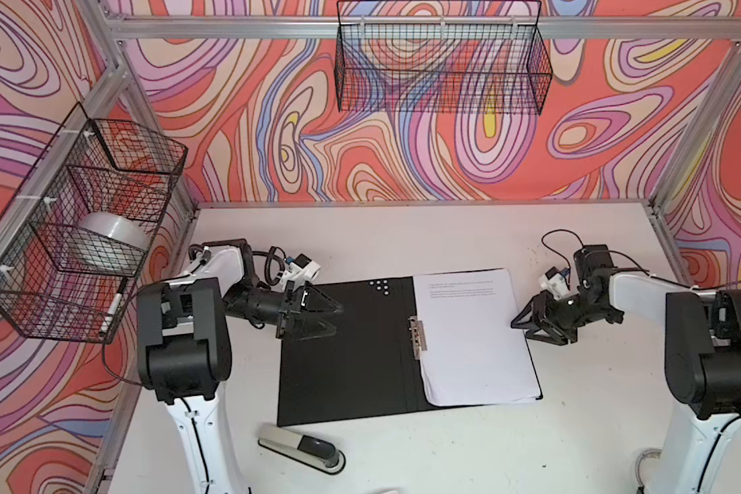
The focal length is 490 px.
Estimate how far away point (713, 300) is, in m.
0.593
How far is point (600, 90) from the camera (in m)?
1.046
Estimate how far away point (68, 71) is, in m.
0.835
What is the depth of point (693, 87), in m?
1.052
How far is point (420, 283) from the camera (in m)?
1.075
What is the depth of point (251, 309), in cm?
81.2
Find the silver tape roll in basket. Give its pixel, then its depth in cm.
(110, 241), 71.6 cm
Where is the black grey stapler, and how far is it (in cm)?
(320, 454), 78.8 cm
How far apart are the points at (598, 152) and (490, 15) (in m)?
0.432
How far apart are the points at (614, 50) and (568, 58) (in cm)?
9.2
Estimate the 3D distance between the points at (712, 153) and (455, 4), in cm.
65.1
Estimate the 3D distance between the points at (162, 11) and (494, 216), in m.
0.840
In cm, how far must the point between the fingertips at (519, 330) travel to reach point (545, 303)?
10.9
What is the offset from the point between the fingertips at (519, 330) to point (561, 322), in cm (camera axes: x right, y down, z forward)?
5.5, -2.8, -9.2
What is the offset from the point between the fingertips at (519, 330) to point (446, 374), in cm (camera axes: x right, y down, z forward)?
-15.2, 7.5, -5.7
